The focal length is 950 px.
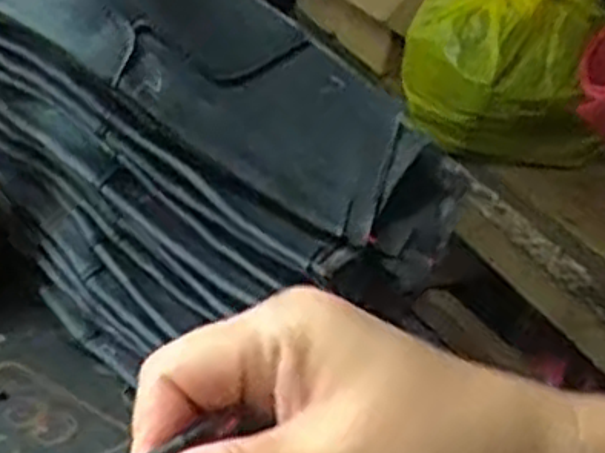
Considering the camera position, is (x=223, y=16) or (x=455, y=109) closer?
(x=223, y=16)

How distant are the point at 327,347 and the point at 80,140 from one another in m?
0.22

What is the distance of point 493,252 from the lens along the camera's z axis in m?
1.15

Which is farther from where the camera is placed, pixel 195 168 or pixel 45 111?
pixel 45 111

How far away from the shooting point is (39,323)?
17.97 inches

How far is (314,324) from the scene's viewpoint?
0.825 feet

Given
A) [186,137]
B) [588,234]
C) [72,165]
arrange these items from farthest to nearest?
[588,234], [72,165], [186,137]

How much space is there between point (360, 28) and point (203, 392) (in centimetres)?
114.3

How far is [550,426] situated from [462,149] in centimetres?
93.8

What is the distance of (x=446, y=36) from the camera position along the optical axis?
1083 millimetres

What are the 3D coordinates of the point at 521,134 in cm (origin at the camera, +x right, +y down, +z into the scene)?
(26.1, -11.0, 112.6)

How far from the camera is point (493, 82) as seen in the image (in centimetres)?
108.2

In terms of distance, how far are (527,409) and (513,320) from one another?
1.12 meters

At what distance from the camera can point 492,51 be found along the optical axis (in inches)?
42.31

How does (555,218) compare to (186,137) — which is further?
(555,218)

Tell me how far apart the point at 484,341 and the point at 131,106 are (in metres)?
0.91

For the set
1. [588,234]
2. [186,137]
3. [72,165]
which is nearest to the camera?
[186,137]

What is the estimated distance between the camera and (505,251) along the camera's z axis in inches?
44.38

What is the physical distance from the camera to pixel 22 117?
456mm

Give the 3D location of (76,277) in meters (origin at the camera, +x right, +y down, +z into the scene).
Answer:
(-0.105, 0.024, 0.445)

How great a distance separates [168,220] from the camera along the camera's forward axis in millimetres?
408

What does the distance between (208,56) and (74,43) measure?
5.5 centimetres

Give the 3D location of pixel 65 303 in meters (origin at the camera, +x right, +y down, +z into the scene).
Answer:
(-0.113, 0.037, 0.457)
